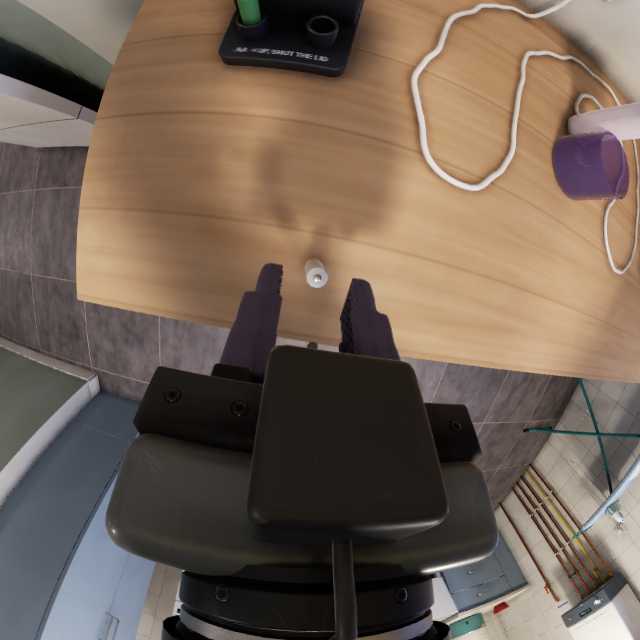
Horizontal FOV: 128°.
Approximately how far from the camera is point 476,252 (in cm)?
23.9

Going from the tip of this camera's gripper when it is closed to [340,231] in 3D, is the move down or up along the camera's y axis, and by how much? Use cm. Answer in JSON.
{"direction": "up", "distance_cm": 5.7}

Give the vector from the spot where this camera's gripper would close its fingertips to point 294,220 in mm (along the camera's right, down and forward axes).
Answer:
(-17, -65, 63)

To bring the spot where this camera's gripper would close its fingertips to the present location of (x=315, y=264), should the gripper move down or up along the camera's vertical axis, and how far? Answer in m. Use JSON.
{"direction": "up", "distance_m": 0.023}

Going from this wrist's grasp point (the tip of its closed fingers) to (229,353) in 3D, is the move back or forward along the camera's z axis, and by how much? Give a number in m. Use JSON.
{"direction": "back", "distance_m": 0.066}

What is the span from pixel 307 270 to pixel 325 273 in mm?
14

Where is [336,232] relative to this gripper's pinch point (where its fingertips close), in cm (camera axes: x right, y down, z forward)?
(1.7, -5.6, 6.9)

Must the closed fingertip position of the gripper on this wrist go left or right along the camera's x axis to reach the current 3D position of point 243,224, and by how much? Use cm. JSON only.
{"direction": "left", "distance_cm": 5.9}

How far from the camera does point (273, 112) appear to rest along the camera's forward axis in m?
0.19

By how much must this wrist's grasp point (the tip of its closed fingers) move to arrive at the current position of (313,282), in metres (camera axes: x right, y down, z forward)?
(-0.001, -0.010, 0.031)

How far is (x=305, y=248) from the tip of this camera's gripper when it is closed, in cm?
8.4

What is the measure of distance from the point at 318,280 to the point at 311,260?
0.04 meters

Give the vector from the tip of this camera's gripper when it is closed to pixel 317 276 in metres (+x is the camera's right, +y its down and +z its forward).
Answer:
(0.002, -0.013, 0.029)

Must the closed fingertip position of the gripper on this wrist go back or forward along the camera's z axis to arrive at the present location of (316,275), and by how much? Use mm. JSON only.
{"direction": "forward", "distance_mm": 28}

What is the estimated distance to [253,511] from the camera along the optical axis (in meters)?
0.03

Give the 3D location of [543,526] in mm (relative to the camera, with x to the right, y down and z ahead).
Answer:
(1795, 1659, 1358)

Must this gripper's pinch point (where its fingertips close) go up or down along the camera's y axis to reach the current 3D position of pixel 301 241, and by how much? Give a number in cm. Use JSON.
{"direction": "up", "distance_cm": 4.9}

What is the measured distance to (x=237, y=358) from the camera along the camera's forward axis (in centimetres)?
9.0

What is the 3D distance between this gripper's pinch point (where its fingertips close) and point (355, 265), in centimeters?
9.1
